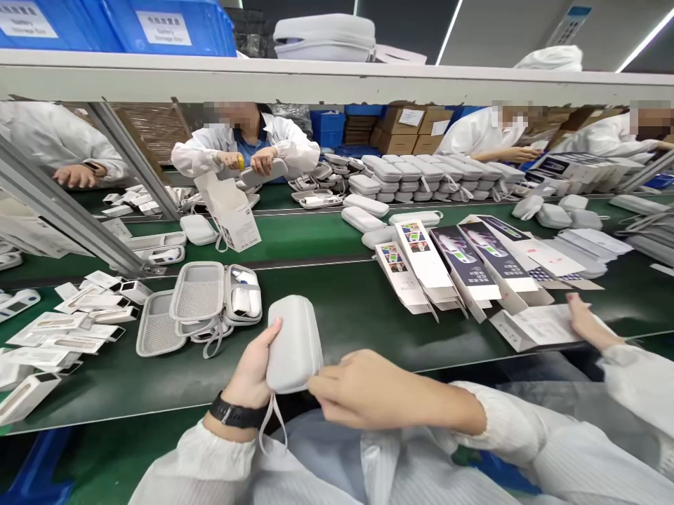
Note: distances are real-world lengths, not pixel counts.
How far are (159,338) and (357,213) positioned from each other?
68.6 cm

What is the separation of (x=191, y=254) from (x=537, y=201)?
4.186 feet

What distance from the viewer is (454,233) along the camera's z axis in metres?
0.496

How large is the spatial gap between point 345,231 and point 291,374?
60.4 cm

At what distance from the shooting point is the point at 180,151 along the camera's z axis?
72.9 cm

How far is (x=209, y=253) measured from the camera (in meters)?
0.646

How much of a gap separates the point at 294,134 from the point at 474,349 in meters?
1.091

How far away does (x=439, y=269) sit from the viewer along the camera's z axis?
0.434 m

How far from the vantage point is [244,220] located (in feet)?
1.896

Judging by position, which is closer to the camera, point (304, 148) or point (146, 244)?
point (146, 244)

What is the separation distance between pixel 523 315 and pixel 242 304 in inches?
23.20

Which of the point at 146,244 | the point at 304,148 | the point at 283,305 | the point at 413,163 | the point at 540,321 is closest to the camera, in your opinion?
the point at 283,305

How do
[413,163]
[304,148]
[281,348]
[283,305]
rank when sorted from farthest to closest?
[413,163] > [304,148] > [283,305] > [281,348]

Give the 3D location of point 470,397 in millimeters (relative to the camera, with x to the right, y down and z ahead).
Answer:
(156, 227, 272)

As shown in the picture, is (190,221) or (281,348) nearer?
(281,348)

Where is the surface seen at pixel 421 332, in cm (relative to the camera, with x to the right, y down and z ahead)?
(18.9, 24.1, 51.3)

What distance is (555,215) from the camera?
897 millimetres

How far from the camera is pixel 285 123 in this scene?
0.866m

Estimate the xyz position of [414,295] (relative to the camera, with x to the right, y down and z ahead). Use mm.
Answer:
(158, 118, 472)

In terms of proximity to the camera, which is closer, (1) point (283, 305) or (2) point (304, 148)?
(1) point (283, 305)

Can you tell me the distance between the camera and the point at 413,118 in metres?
2.677

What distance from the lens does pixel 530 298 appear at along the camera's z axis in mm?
546

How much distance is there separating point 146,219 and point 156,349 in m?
0.654
